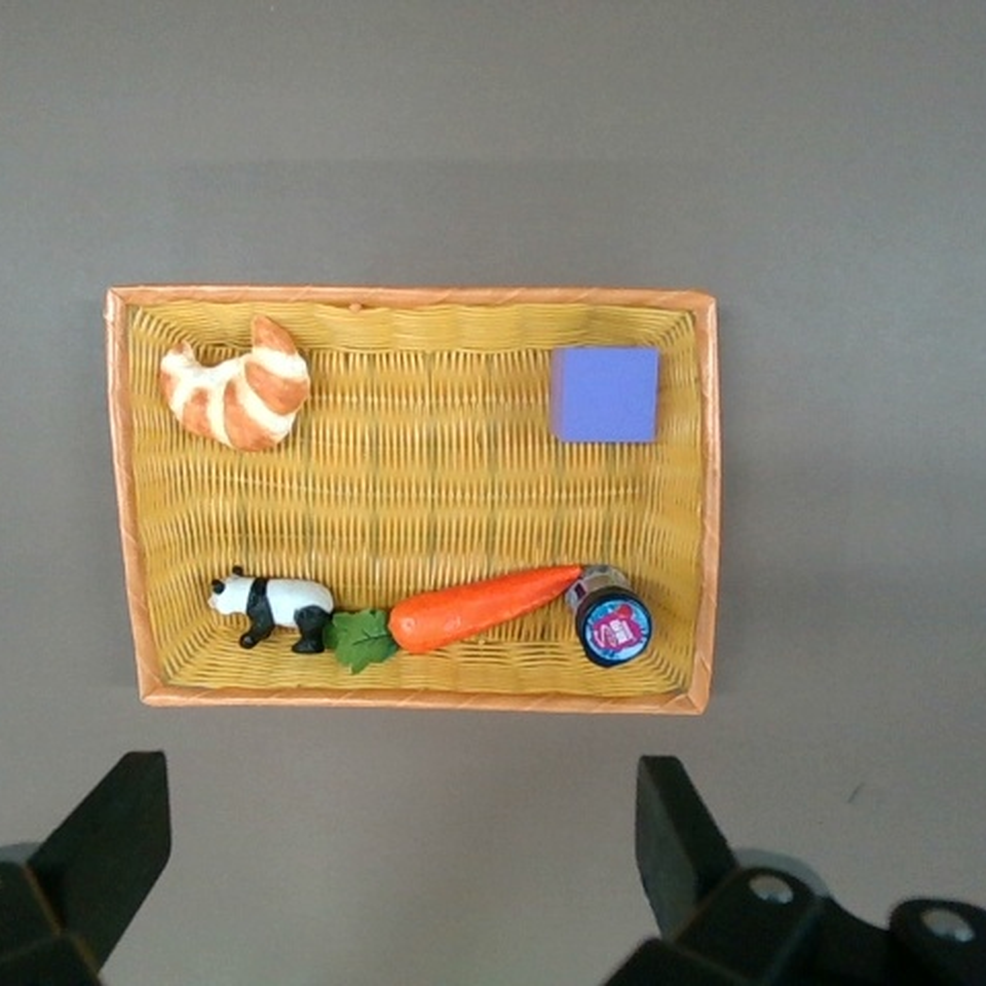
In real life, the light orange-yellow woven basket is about 40 cm long.
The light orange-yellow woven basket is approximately 28 cm in width.
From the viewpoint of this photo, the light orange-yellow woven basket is 59 cm away.
